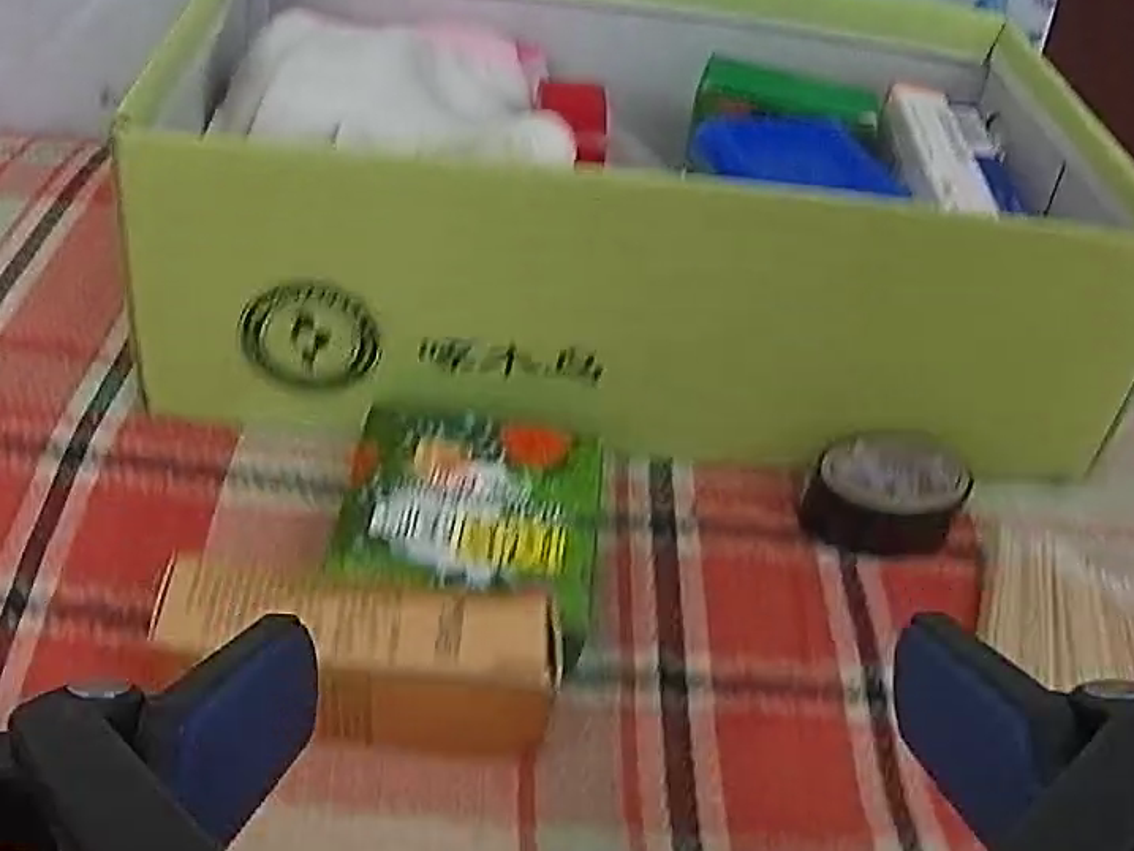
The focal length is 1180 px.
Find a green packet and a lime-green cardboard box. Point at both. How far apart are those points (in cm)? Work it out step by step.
Green packet: pixel (457, 499), depth ≈ 27.2 cm
Lime-green cardboard box: pixel (299, 283), depth ≈ 27.5 cm
Offset in the image plane ≈ 6.4 cm
Depth offset = 27.5 − 27.2 = 0.3 cm
Distance = √(offset in the image plane² + depth offset²) = √(6.4² + 0.3²) = 6.4 cm
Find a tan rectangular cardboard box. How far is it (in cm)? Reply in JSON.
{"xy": [430, 669], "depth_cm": 22.0}
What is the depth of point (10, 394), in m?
0.295
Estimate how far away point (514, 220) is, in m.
0.268
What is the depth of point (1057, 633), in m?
0.286
